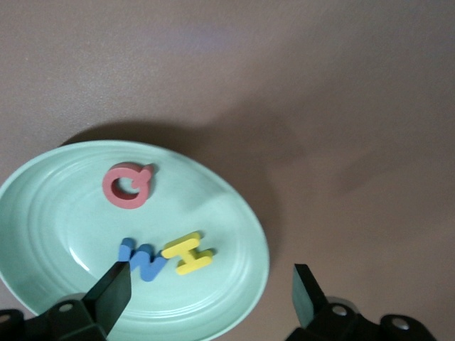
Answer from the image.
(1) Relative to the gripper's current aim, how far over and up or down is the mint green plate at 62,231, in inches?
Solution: 4.7 left and 0.5 up
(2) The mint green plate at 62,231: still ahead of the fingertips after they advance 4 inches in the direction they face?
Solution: no
